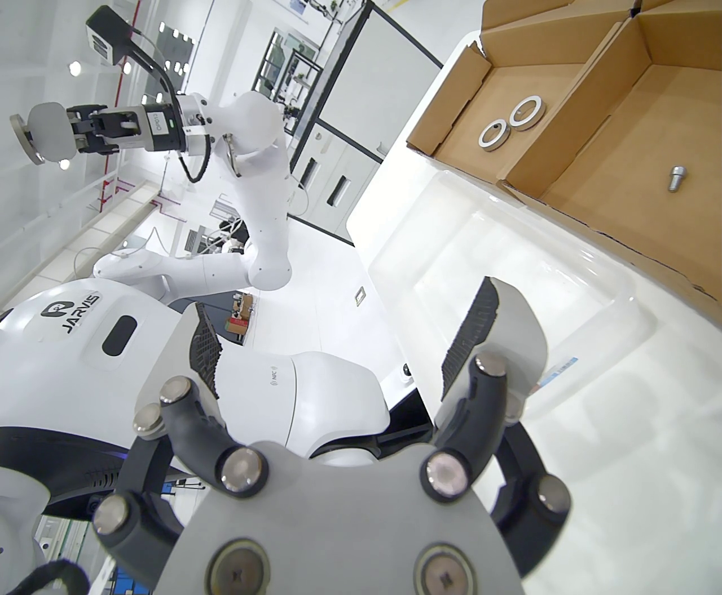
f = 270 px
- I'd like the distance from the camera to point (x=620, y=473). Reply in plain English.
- In this image, the depth of point (x=620, y=473) is roughly 195mm.
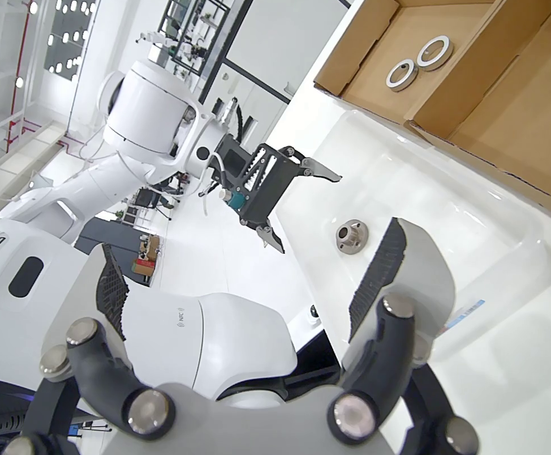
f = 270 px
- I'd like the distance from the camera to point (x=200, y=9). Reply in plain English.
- In this image, the depth of point (x=200, y=9) is roughly 3656mm.
